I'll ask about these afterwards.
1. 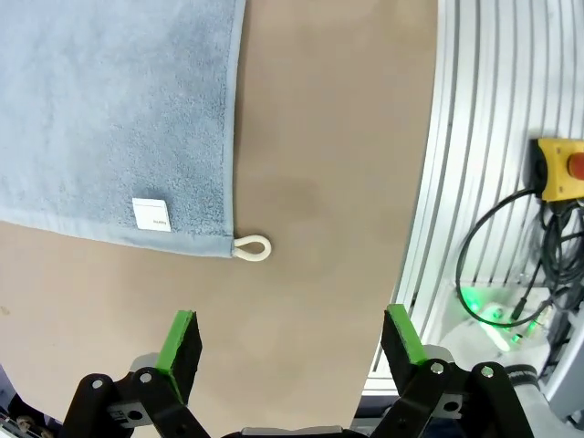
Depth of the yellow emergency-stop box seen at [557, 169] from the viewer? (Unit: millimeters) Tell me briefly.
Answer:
About 309 mm from the camera.
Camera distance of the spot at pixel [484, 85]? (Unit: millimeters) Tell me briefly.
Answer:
Somewhere near 339 mm.
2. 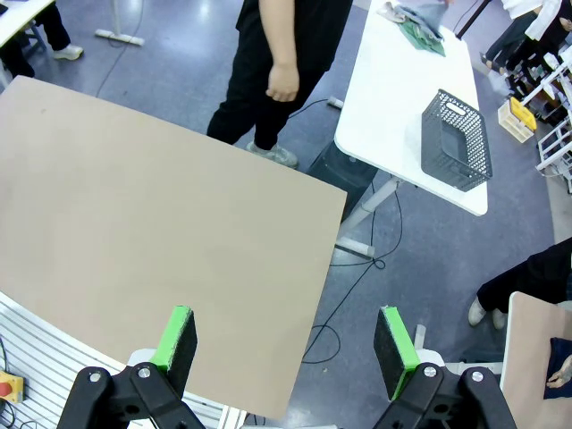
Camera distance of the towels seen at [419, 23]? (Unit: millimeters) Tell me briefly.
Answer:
It's 1255 mm away.
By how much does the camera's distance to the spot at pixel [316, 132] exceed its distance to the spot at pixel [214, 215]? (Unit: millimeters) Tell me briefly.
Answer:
1277 mm farther.
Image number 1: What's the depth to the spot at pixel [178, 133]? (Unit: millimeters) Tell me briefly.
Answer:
Roughly 246 mm from the viewpoint.
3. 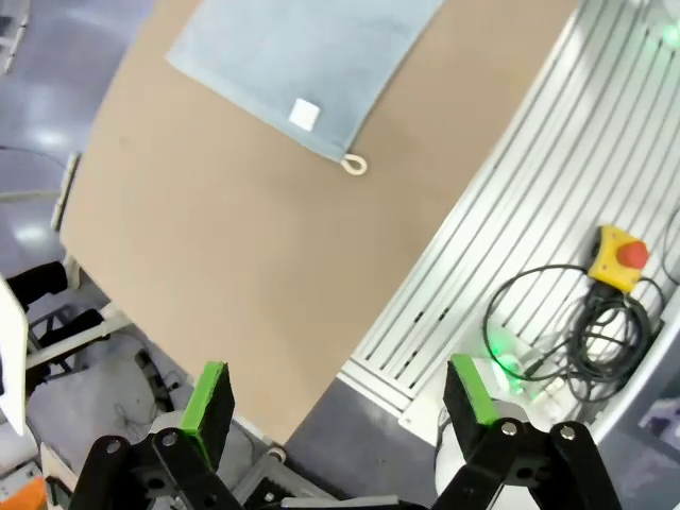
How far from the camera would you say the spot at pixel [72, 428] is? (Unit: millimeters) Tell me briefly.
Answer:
2192 mm.
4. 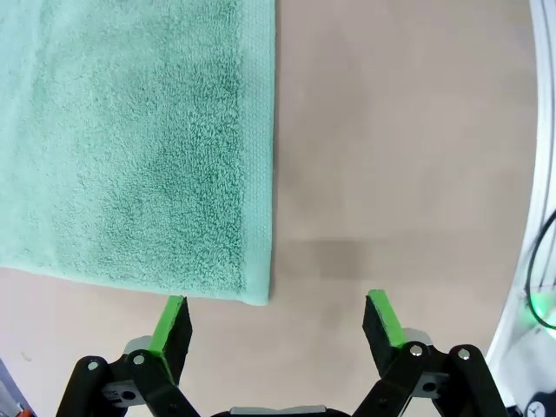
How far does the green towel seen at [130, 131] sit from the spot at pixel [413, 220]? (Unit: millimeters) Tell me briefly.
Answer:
approx 179 mm
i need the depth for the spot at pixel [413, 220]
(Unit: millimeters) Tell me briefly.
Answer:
172 mm from the camera.
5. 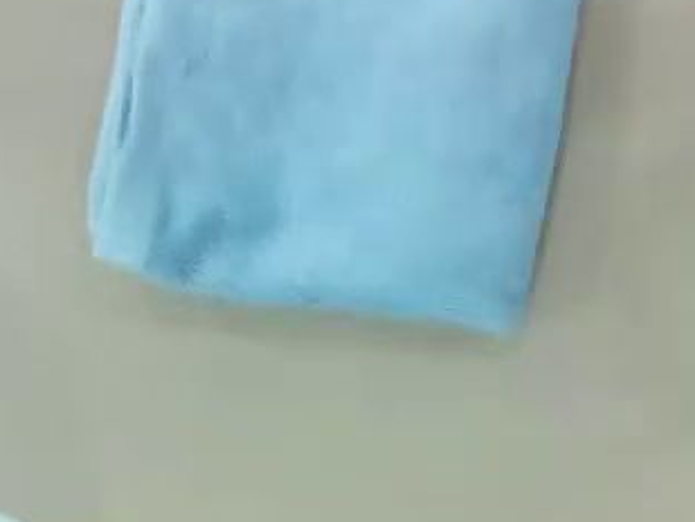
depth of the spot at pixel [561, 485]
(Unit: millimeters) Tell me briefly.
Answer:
Close to 328 mm.
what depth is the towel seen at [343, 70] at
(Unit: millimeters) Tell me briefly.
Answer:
Approximately 313 mm.
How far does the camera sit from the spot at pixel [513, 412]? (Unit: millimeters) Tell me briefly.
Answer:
I'd estimate 326 mm.
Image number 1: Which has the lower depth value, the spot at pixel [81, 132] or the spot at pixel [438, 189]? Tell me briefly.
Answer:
Going with the spot at pixel [81, 132].
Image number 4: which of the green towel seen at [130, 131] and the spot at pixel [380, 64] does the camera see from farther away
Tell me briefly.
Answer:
The more distant is the green towel seen at [130, 131].
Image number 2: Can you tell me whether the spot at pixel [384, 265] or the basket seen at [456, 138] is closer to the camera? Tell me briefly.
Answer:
The basket seen at [456, 138] is closer to the camera.
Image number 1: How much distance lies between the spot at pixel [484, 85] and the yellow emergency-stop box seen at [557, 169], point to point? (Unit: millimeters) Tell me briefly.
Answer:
Close to 140 mm.
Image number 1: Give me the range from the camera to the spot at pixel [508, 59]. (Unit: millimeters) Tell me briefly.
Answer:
The depth is 323 mm.
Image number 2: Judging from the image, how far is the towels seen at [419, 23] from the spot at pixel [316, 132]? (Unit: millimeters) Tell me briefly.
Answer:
About 968 mm, straight-line.
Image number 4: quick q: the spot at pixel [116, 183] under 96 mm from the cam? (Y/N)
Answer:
N
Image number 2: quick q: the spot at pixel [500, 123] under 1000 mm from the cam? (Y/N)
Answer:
N
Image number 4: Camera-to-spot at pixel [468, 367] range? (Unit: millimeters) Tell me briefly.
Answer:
The spot at pixel [468, 367] sits about 83 mm away.
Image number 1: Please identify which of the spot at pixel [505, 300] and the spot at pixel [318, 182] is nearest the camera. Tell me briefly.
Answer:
The spot at pixel [318, 182], by the look of it.
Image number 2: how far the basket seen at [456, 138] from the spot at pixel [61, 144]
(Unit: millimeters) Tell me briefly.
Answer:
Estimated: 1327 mm.
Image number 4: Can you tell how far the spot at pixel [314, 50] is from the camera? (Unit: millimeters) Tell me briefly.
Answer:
It's 151 mm away.
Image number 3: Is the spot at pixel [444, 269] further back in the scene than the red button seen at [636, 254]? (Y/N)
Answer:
Y
